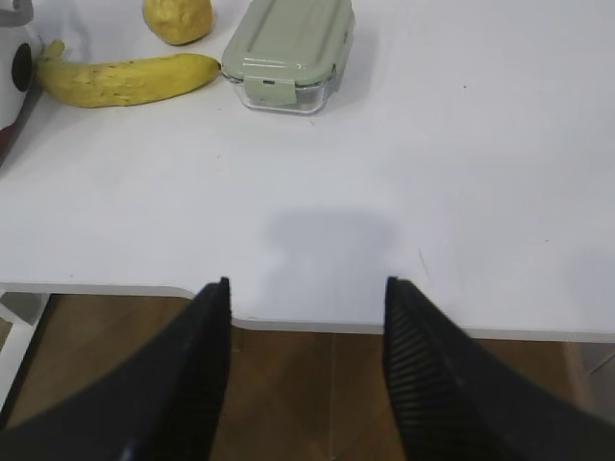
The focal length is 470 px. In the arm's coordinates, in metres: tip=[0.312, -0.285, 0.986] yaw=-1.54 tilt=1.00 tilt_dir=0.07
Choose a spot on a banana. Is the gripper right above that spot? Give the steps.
Banana: pixel (135, 82)
Where the gripper would land: (320, 431)
Offset right in the image ≈ -0.168 m
Offset up in the image ≈ 0.308 m
Image right, in the arm's axes = (cos(yaw), sin(yaw)) = (cos(-1.54), sin(-1.54)) = (0.031, -1.000)
Image up, in the arm's axes = (-sin(yaw), cos(yaw)) = (1.000, 0.031)
Move = offset right * image right + offset up * image up = -0.168 * (0.031, -1.000) + 0.308 * (1.000, 0.031) = (0.303, 0.178) m
Target = tip + move = (0.312, -0.285) + (0.303, 0.178) = (0.615, -0.107) m
Distance to move = sqrt(0.303^2 + 0.178^2) = 0.351 m
Lined up (within 0.02 m)? 0.351 >= 0.02, so no
